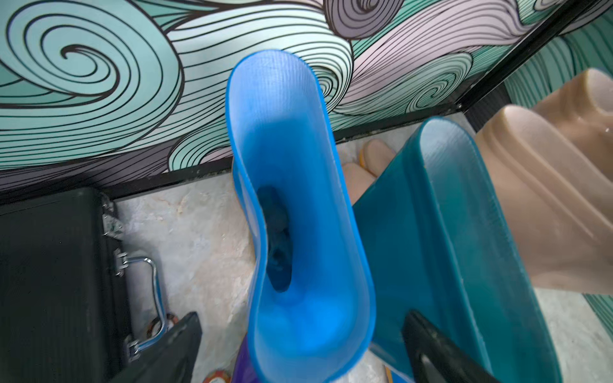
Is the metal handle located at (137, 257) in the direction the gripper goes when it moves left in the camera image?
Yes
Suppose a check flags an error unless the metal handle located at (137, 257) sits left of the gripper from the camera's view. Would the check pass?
Yes
